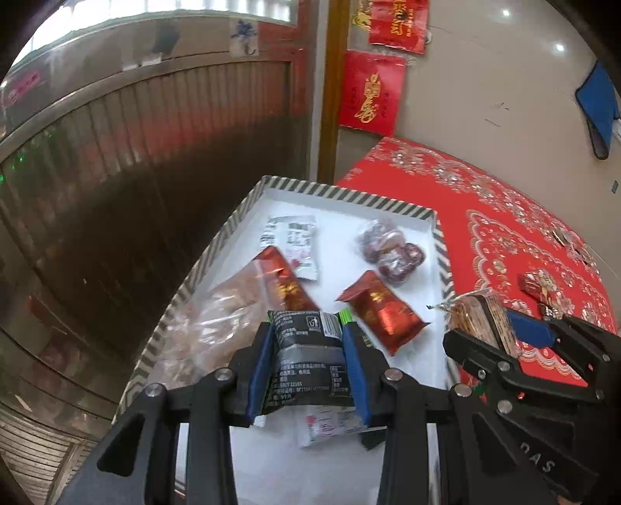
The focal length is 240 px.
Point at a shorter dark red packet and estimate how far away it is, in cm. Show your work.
Position in the image: (384, 312)
Endpoints: (367, 325), (397, 296)
Apparent span = sqrt((397 - 367)^2 + (325 - 296)^2) = 42 px
True span ≈ 3.4 cm
Depth = focal length * true span / apparent span = 240 * 3.4 / 42 = 19.4 cm
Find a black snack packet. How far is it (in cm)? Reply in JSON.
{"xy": [309, 374], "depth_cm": 9.4}
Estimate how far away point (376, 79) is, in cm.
50.0
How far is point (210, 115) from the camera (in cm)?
31.5
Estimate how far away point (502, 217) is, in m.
0.352
